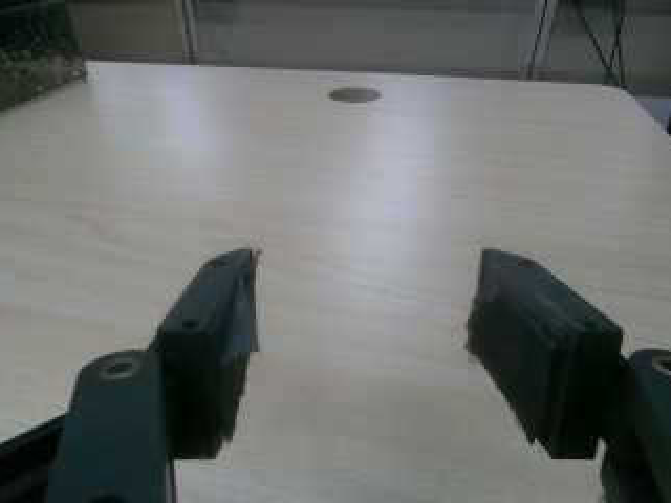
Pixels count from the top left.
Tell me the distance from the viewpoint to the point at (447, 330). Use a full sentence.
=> The camera is separated from the point at (447, 330) by 21.9 centimeters.
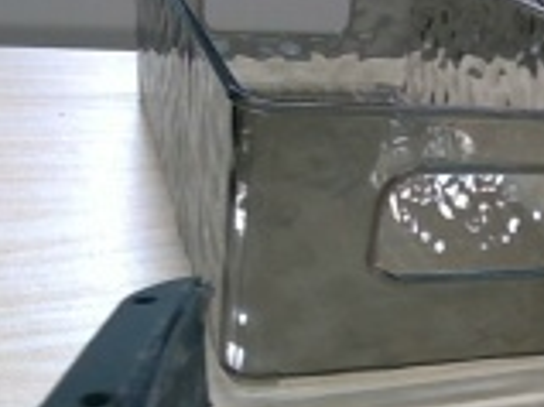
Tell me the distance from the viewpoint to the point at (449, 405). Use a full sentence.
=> The camera is separated from the point at (449, 405) by 24.9 centimeters.
